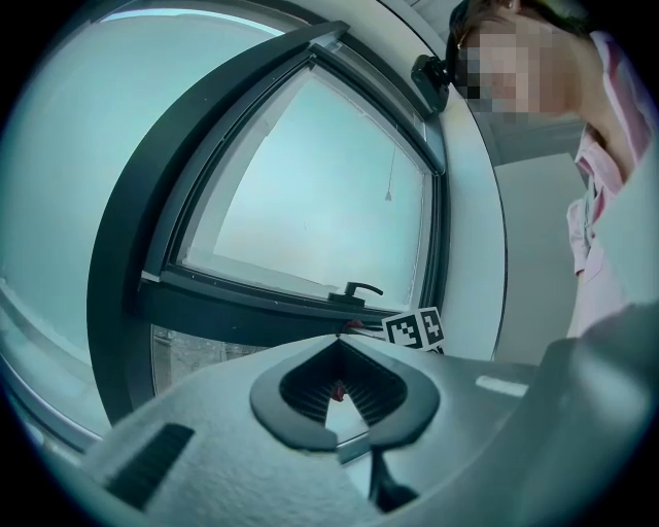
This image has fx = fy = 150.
Looking at the point at (x=359, y=207) and the point at (x=336, y=291), what sits nearer the lens is the point at (x=336, y=291).
Of the point at (x=313, y=125) and the point at (x=254, y=246), the one with the larger depth is the point at (x=313, y=125).
The nearer to the camera, of the point at (x=426, y=248) and the point at (x=419, y=369), is the point at (x=419, y=369).
The photo places the point at (x=435, y=339) at a depth of 0.200 meters.
